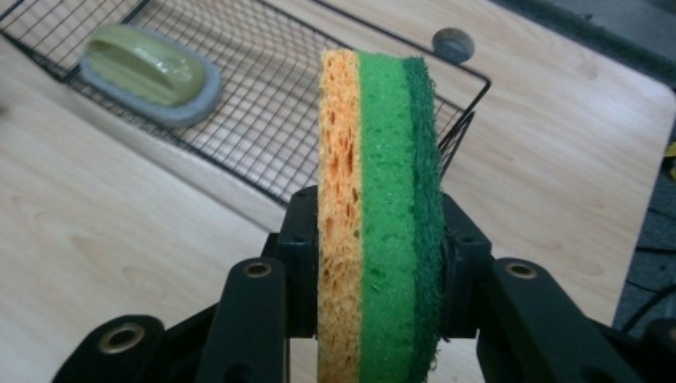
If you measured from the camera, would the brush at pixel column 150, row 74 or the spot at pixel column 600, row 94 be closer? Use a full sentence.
In this photo, of the brush at pixel column 150, row 74 and the spot at pixel column 600, row 94, the one closer to the camera is the brush at pixel column 150, row 74.
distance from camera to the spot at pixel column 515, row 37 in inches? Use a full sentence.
From the lens, the spot at pixel column 515, row 37 is about 15.9 in away.
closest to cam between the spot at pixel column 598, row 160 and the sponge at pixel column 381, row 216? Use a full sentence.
The spot at pixel column 598, row 160 and the sponge at pixel column 381, row 216 differ in depth, and the closer of them is the sponge at pixel column 381, row 216.
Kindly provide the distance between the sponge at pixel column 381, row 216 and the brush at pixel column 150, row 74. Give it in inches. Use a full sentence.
Measured in 3D, the distance from the sponge at pixel column 381, row 216 to the brush at pixel column 150, row 74 is 12.8 in.
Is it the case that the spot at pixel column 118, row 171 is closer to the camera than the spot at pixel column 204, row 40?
Yep.
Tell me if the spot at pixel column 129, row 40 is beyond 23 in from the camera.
Nope.
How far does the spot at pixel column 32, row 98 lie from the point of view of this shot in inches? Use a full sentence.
In camera coordinates, the spot at pixel column 32, row 98 has a depth of 13.7 in.
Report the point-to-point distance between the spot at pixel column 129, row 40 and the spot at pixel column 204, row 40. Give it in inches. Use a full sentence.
Taking depth into account, the spot at pixel column 129, row 40 and the spot at pixel column 204, row 40 are 3.4 in apart.
